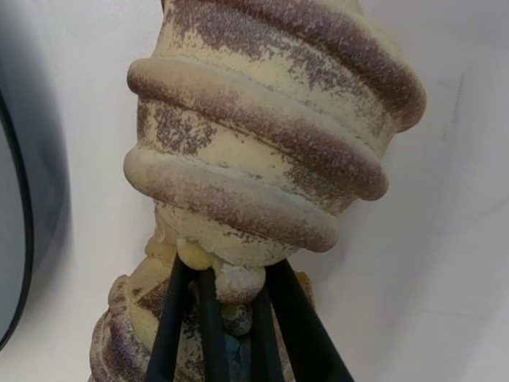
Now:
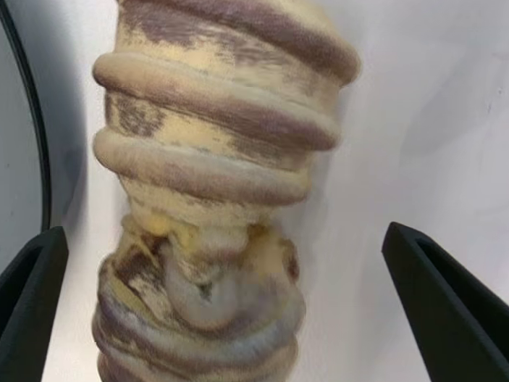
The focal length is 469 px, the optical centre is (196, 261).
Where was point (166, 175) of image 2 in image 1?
moved
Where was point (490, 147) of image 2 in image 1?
[457, 167]
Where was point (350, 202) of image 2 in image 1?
hidden
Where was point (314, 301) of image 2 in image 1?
hidden
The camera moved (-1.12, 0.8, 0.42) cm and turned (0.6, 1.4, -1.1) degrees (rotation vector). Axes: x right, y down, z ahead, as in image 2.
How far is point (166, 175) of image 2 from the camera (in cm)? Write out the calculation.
In image 1: it moved, so can't triangulate
Estimated depth: about 10.2 cm
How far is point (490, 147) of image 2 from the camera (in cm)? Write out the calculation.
In image 1: (457, 167)
Lens distortion: small
With the camera's turn undone = (457, 167) rotated by (-0.6, -1.4, 1.1) degrees = (443, 178)
Disparity in x = 443 - 490 = -47 px
Pixels from centre = 443 - 196 = 247 px
Depth = (focal length * move right - pixels from centre * move ahead) / disparity = (469 * (-1.12) - 247 * 0.42) / (-47) = (-525.28 - 103.74) / (-47) = -629.02 / (-47) = 13.4 cm
